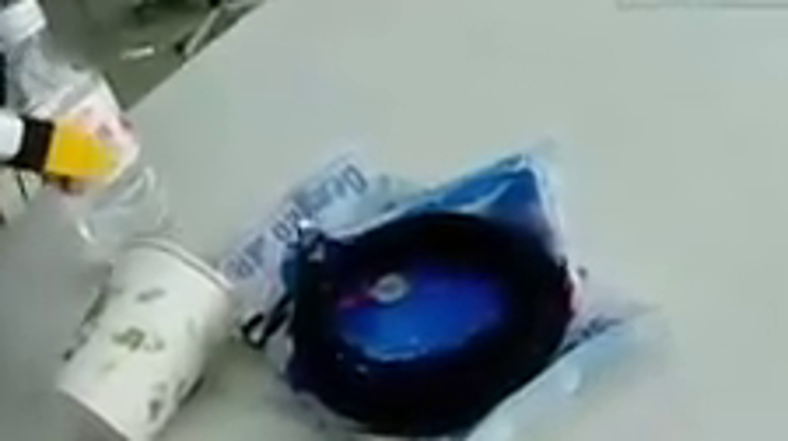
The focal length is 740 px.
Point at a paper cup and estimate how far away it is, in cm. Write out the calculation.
Location: (145, 344)
Opposite edges: (93, 311), (202, 374)
Size in the image = √((202 − 93)² + (374 − 311)²) = 126 px
Physical size ≈ 5.5 cm
Depth = focal length × physical size / size in the image = 740 × 5.5 / 126 = 32.3 cm
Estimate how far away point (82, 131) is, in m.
0.375
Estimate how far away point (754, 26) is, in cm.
43.0
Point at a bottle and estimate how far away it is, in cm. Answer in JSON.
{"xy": [120, 211], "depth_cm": 42.3}
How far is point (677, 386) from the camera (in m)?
0.248
